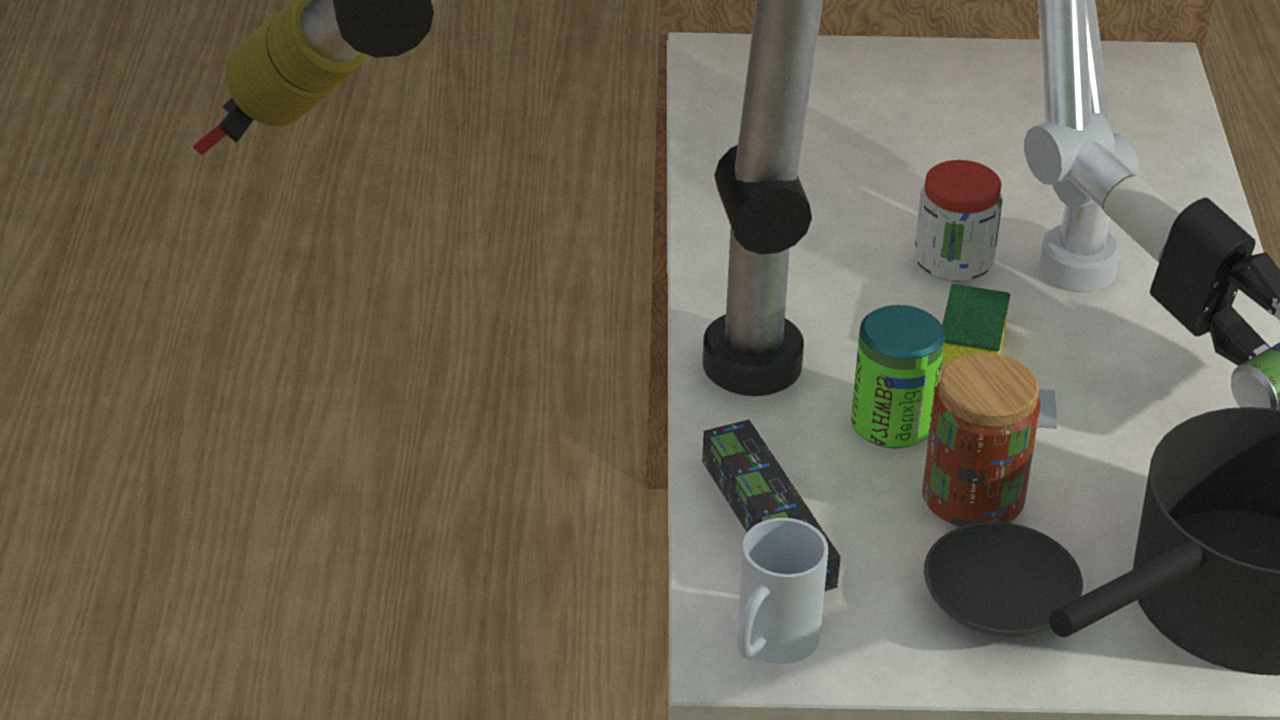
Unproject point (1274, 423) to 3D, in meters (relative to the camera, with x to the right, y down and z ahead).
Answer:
(0.530, 0.053, 2.002)

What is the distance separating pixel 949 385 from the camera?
6.520ft

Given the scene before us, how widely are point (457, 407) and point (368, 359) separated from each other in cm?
16.2

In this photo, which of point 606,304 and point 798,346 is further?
point 606,304

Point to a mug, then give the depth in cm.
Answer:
(781, 591), 186.8 cm

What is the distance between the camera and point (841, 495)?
6.807ft

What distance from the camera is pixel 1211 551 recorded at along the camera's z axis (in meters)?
1.862

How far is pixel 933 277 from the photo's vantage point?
2.320 metres

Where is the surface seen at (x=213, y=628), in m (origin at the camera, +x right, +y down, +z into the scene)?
(-0.513, 0.323, 2.885)

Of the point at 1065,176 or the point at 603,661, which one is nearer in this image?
the point at 1065,176

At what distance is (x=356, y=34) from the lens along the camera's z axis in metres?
1.725

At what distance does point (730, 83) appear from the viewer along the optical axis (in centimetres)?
258.2

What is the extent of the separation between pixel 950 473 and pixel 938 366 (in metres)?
0.115

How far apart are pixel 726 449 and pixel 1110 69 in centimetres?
81.1

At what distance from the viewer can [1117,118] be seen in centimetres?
254.3

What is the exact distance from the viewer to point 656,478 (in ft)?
10.109

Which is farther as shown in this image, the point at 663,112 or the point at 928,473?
the point at 663,112

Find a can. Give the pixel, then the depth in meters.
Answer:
[896,375], 2.067 meters

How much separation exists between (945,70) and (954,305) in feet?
1.542
